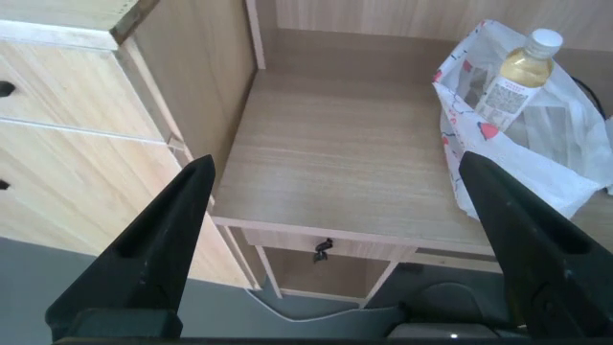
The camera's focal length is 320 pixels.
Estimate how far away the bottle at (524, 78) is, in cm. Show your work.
True size ≈ 5.7 cm
Opposite edges: (503, 61), (539, 90)
Apparent size = sqrt((539 - 503)^2 + (90 - 61)^2) = 46 px
Distance = focal length * true size / apparent size = 320 * 5.7 / 46 = 39.7 cm
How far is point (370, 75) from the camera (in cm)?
58.9
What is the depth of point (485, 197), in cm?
11.2
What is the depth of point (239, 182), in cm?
45.9
